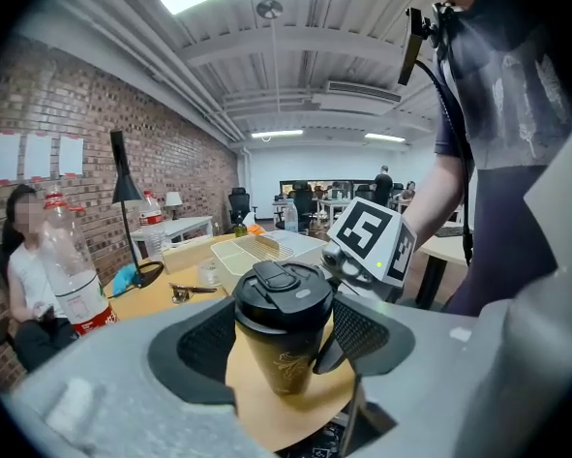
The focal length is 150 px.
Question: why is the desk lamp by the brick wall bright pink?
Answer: it isn't pink, the desk lamp is black.

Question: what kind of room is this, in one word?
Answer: office

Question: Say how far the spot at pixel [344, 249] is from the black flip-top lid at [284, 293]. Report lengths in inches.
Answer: 3.8 inches

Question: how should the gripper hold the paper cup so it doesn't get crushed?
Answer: gently around the sides, kept upright

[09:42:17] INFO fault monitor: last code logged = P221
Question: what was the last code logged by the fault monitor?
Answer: it was P221

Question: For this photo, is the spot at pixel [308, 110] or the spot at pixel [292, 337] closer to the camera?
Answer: the spot at pixel [292, 337]

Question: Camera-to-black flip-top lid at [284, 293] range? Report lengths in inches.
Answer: 3.8 inches

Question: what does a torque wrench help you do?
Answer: it lets you tighten a bolt to a set torque so it's not too loose or too tight.

